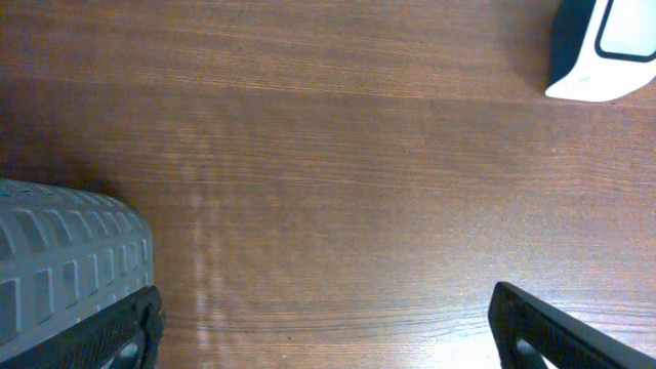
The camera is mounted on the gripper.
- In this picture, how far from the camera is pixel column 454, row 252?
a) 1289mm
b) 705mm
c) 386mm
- c
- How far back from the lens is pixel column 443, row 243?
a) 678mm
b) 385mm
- b
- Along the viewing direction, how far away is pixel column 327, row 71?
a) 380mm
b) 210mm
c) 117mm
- a
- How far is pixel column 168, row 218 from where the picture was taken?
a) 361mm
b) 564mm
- a
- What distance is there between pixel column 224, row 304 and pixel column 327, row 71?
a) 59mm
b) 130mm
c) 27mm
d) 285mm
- d
